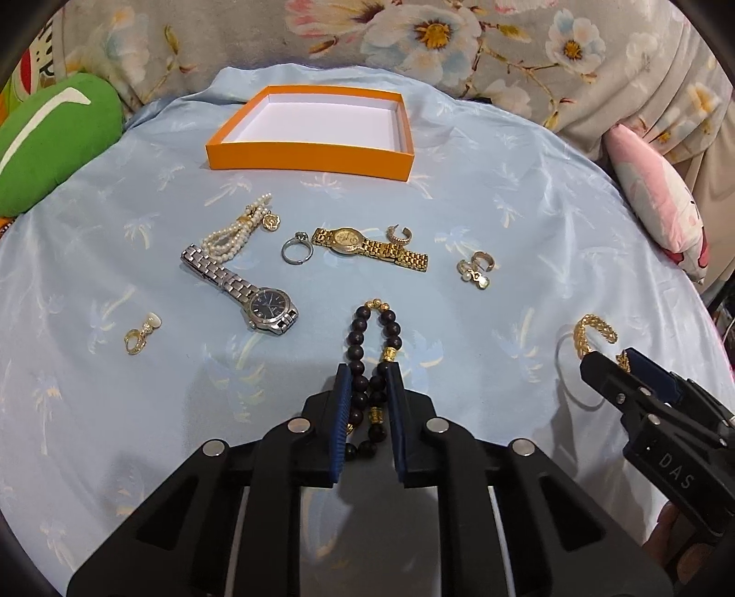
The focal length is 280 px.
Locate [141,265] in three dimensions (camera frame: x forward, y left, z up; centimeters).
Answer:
(15.1, 15.9, 2.3)

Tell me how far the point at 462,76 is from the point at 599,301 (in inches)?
19.61

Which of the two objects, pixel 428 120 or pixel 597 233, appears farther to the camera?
pixel 428 120

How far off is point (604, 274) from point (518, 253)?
0.429 feet

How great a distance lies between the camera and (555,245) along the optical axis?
228 millimetres

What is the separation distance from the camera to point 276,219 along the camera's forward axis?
0.620 feet

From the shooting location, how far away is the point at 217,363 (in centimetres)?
12.3

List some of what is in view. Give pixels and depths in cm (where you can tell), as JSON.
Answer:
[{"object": "empty orange box", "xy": [308, 158], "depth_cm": 23.4}, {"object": "dark bead bracelet", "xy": [374, 339]}]

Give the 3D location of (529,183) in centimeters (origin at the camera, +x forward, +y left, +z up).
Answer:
(30.3, -21.2, 15.1)

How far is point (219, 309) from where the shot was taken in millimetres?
142

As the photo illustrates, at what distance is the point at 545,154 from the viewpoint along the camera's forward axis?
413 millimetres

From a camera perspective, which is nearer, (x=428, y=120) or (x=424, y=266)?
(x=424, y=266)

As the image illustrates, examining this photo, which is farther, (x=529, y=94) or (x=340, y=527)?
(x=529, y=94)

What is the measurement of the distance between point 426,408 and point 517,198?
0.940 feet

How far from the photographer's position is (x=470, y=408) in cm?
12.7

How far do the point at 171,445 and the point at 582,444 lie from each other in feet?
0.72

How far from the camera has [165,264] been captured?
0.510 ft

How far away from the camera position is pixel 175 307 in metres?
0.14
